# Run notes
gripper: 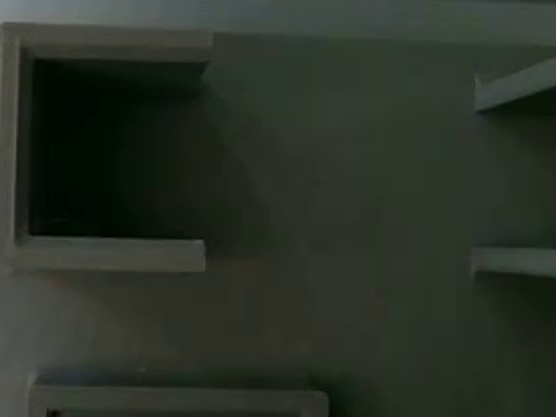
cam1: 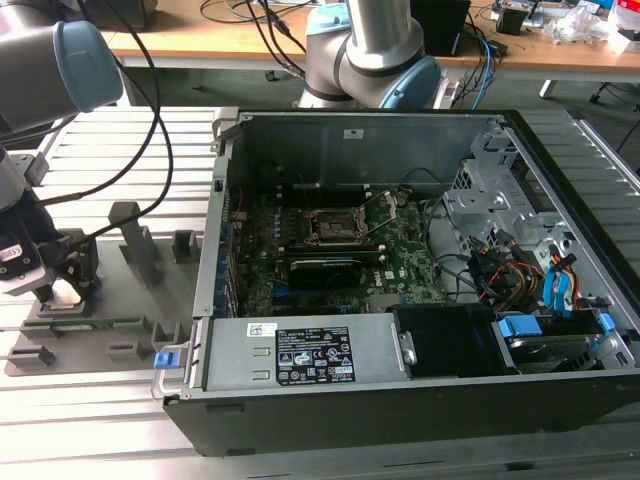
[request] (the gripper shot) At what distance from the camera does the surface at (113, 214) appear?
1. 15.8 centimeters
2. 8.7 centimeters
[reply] 1
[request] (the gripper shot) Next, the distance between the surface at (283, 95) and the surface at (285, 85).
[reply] 0.2 centimeters
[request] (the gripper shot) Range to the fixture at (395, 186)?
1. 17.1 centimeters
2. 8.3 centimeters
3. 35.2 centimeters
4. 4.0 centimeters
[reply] 1
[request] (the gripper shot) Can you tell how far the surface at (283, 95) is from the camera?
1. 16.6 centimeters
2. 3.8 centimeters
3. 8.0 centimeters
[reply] 1
